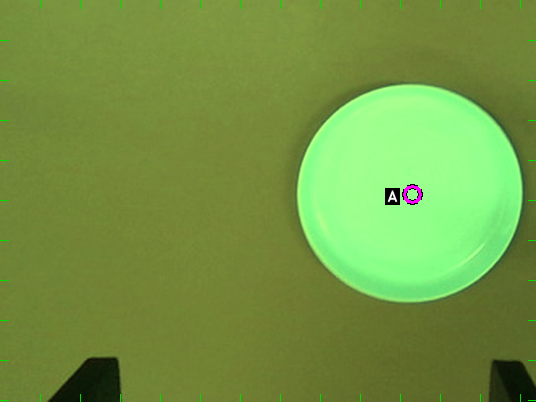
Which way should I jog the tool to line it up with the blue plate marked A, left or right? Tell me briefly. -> The blue plate marked A is positioned to the gripper's right.
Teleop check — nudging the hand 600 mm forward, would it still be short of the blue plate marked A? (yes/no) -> no
